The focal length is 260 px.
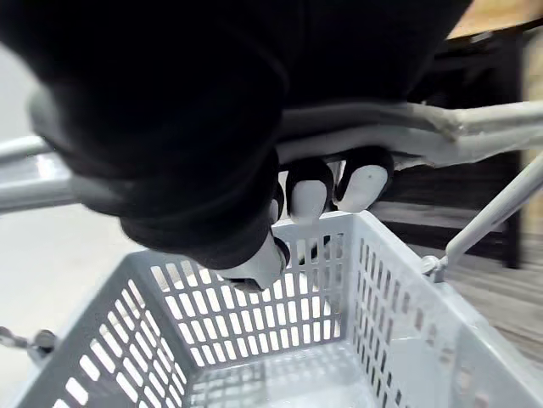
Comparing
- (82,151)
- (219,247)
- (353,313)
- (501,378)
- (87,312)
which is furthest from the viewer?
(353,313)

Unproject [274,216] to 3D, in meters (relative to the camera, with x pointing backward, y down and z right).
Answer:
(-0.104, 0.001, 0.004)

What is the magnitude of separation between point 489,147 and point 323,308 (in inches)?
10.90

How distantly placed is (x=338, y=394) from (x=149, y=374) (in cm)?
22.0

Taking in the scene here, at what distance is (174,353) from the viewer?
32.4 centimetres

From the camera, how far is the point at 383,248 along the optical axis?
0.230 meters

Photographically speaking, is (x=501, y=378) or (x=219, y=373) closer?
(x=501, y=378)

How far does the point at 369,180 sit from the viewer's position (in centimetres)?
10.5

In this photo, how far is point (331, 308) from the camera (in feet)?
1.109

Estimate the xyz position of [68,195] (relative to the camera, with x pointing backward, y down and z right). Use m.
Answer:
(-0.106, -0.008, -0.082)

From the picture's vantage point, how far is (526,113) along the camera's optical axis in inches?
3.92

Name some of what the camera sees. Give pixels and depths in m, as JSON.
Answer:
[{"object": "basket", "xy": [280, 297], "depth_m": 0.340}]

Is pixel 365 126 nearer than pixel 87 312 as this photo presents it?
Yes

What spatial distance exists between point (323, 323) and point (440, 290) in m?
0.211

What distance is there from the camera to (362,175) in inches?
4.03

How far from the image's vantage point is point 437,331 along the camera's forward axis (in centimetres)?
15.8

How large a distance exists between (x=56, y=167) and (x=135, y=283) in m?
0.226

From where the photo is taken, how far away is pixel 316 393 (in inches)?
12.25
